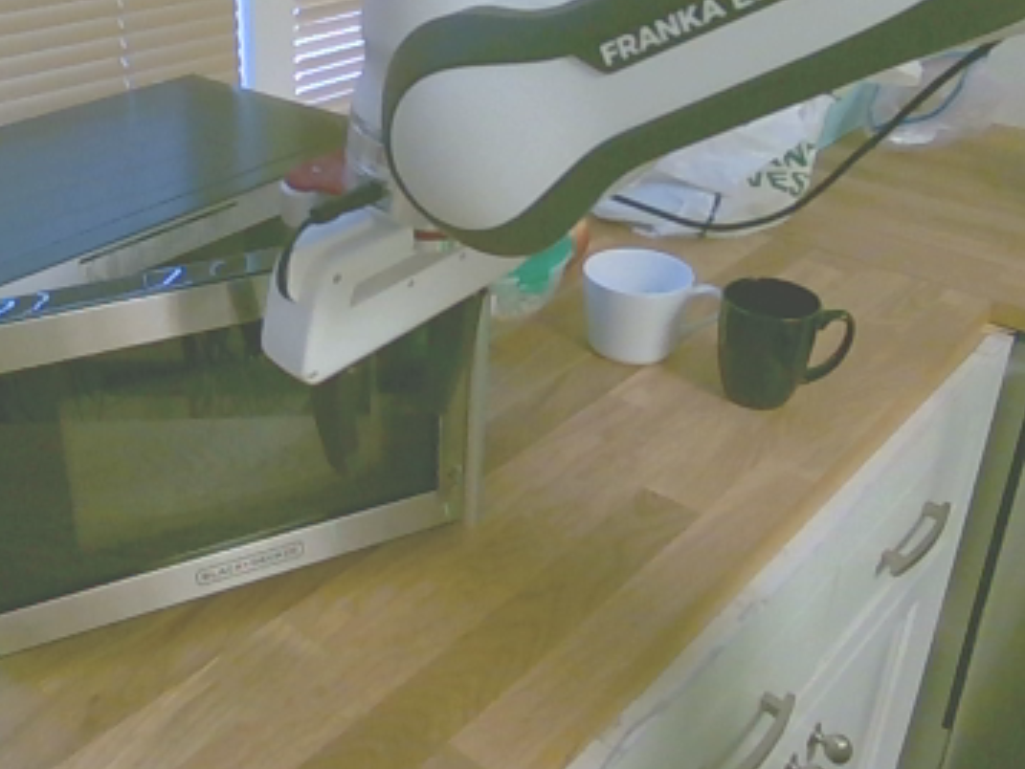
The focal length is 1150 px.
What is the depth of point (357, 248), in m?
0.57
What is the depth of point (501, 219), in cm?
43.7
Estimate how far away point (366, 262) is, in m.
0.57
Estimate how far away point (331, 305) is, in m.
0.57
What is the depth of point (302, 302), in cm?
56.6
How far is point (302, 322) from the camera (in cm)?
56.9
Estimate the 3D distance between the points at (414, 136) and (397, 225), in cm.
14.3
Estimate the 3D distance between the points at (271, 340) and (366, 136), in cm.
11.4
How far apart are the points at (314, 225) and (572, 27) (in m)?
0.19
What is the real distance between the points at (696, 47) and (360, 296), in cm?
24.9
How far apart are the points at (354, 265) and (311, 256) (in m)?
0.02
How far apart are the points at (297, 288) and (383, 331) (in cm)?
7.0
